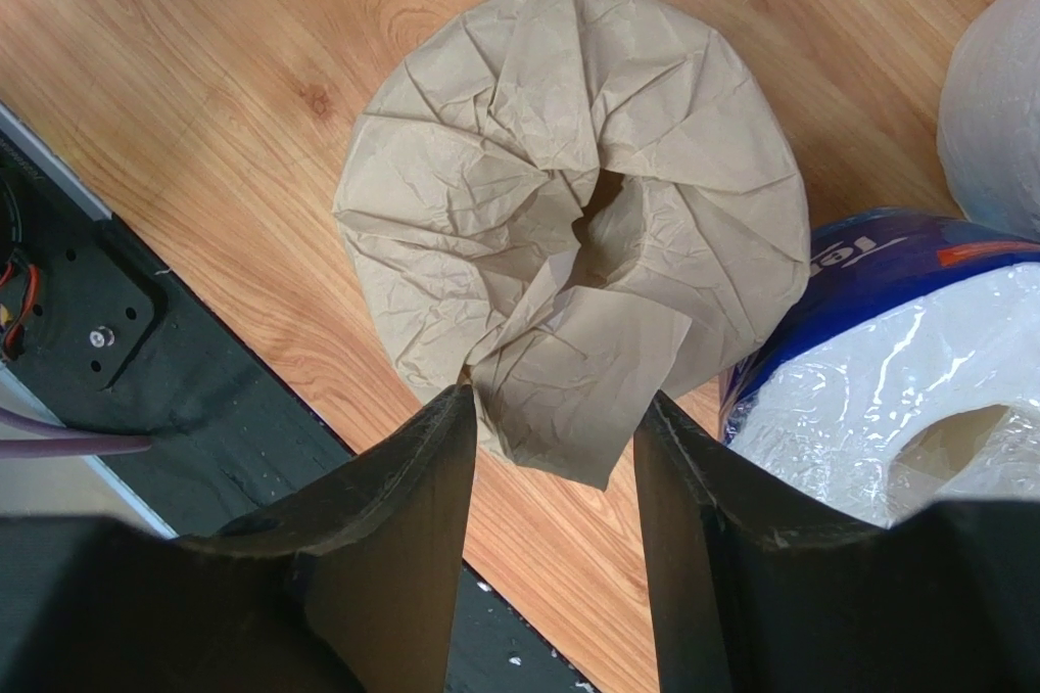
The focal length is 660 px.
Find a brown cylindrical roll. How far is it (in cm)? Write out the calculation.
Location: (569, 217)
Edge pixels: (398, 372), (739, 58)
Size in pixels = sqrt((739 - 398)**2 + (372 - 58)**2) = 464 px
Actual size ~ 10.5 cm
Depth = focal length * actual size / size in pixels = 660 * 10.5 / 464 = 14.9 cm
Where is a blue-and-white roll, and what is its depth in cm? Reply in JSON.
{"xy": [966, 402], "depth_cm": 14.2}
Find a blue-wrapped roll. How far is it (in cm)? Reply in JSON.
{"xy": [905, 256], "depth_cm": 15.8}
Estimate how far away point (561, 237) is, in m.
0.162
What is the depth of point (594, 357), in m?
0.140
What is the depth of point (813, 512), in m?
0.077
